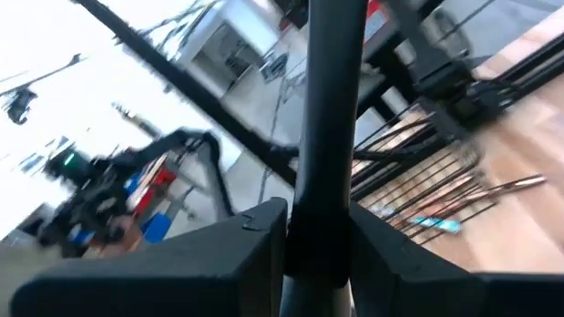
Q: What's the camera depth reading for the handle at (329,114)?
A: 9 cm.
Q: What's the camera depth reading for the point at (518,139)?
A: 49 cm.
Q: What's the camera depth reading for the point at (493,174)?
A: 48 cm.
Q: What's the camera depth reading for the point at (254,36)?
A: 521 cm.
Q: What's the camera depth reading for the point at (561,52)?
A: 53 cm.
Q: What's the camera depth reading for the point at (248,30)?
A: 517 cm.
